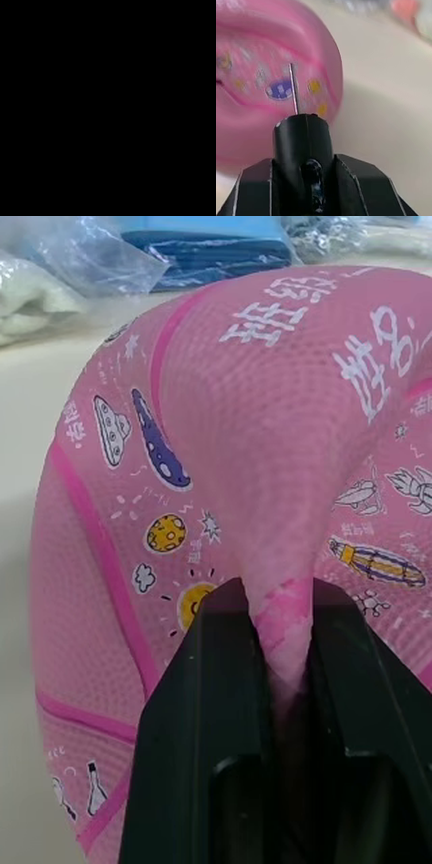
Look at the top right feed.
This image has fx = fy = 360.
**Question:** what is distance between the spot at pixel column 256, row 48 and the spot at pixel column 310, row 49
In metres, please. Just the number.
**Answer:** 0.045

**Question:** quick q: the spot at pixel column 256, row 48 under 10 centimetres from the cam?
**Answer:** Nope

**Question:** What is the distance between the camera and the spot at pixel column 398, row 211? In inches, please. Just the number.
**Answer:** 2.7

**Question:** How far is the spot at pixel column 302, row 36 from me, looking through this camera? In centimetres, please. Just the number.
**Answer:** 27.6

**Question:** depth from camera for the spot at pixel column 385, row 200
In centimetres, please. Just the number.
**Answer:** 7.1

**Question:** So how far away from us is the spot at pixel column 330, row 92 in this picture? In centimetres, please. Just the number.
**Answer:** 27.2

